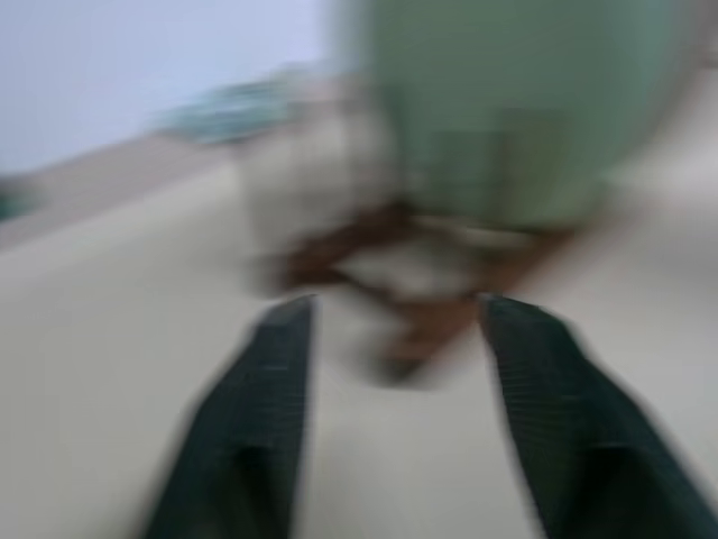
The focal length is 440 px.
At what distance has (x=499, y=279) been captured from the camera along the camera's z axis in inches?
8.68

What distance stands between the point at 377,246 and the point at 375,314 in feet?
0.20

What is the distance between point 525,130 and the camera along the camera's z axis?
0.658 ft

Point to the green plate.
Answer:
[516,100]

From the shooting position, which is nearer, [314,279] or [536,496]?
[536,496]

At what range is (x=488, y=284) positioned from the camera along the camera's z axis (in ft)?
0.71

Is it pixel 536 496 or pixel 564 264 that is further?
pixel 564 264

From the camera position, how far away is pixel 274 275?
257 mm

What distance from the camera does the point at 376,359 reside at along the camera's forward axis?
20.4 centimetres

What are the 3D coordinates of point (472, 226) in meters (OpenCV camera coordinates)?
(0.065, -0.026, 0.253)

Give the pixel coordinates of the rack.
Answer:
[426,258]

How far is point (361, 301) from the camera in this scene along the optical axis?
0.24 m

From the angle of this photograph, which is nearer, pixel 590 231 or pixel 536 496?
pixel 536 496

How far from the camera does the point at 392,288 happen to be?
0.24m

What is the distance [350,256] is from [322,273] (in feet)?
0.07

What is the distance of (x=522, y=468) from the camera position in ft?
0.27

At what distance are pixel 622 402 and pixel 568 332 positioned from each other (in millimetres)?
15

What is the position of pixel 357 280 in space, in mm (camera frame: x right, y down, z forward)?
(-1, 5, 254)

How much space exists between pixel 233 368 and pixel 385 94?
212 mm
